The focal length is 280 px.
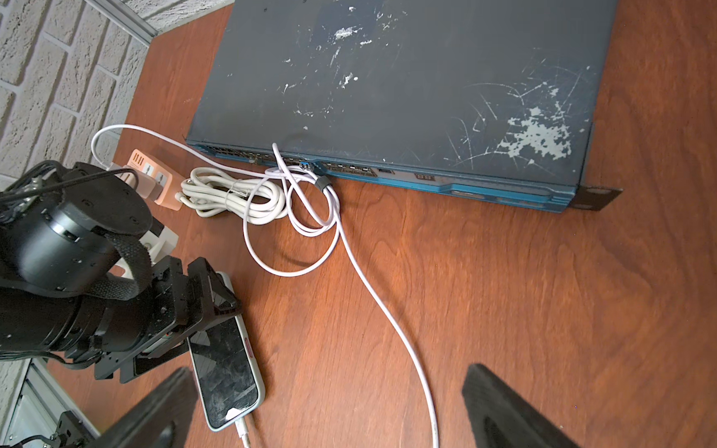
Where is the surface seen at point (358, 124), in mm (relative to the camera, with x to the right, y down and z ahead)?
(-2, -89, 267)

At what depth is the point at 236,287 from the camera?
33.7cm

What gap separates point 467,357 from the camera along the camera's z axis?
0.745ft

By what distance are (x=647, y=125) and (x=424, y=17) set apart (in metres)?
0.188

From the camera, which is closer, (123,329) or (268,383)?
(123,329)

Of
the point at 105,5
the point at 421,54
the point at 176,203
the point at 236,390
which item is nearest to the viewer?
the point at 421,54

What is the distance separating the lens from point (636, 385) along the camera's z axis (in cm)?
19.0

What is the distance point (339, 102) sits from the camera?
0.283 m

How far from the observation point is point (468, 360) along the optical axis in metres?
0.226

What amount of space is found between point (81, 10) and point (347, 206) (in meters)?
0.745

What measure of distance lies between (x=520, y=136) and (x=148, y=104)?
0.682 m

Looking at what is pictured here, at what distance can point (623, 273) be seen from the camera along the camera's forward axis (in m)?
0.204

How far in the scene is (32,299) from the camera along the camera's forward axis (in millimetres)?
154

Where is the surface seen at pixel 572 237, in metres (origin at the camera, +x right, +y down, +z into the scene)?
(0.154, 0.010, 0.220)

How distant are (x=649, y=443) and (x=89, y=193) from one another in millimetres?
362

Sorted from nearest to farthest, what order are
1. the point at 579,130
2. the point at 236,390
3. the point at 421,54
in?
the point at 579,130
the point at 421,54
the point at 236,390

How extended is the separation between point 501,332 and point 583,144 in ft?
0.433

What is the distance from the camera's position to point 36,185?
13.3 cm

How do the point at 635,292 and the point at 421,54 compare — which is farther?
the point at 421,54

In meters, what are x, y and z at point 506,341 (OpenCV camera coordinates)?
(0.109, 0.083, 0.221)

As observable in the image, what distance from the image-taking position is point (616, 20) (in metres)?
0.240

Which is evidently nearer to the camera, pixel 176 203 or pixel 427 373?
pixel 427 373

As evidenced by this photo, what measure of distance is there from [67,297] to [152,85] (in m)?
0.571
